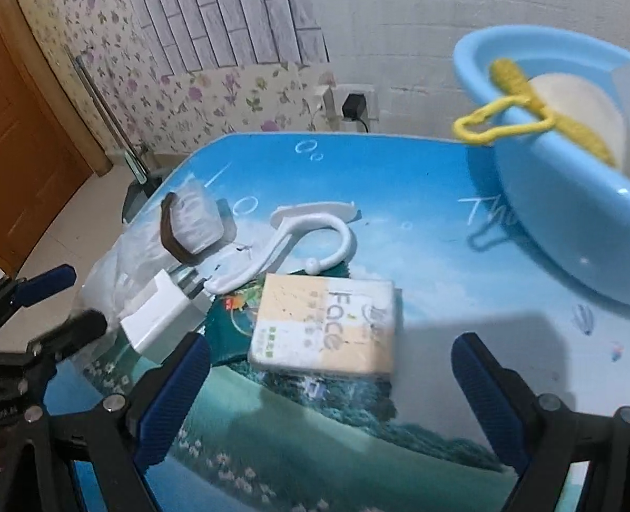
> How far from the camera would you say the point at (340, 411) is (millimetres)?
141mm
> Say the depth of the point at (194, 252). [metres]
0.213m
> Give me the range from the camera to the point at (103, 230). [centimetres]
134.2cm
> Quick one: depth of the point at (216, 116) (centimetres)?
102.2cm
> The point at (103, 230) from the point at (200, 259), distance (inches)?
58.0in
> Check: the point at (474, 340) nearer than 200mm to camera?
yes
